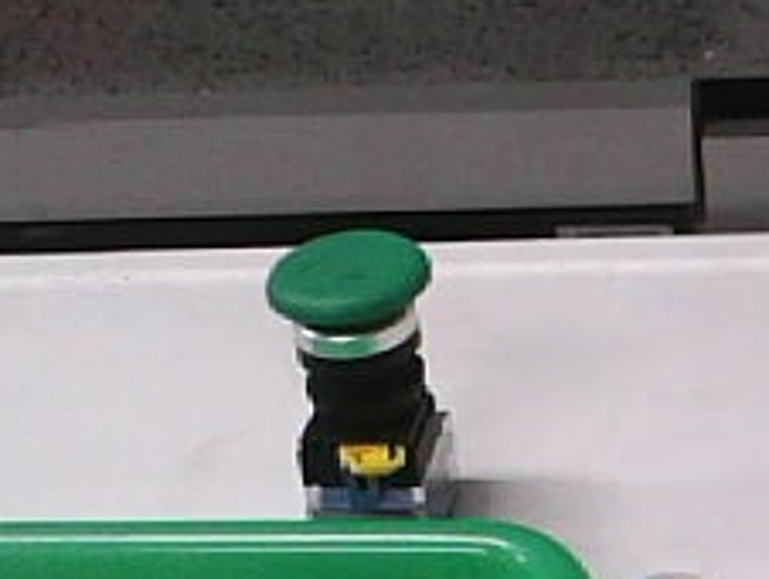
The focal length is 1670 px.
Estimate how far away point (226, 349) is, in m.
0.52
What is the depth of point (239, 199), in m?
0.57
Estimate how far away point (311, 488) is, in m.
0.41
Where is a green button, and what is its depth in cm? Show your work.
Location: (352, 280)
Opposite edges: (267, 295), (428, 268)
Span in the image = √((428 - 267)² + (295 - 268)²) = 163 px
Actual span ≈ 3.7 cm
Depth = focal length × actual span / span in the image = 1670 × 3.7 / 163 = 37.9 cm
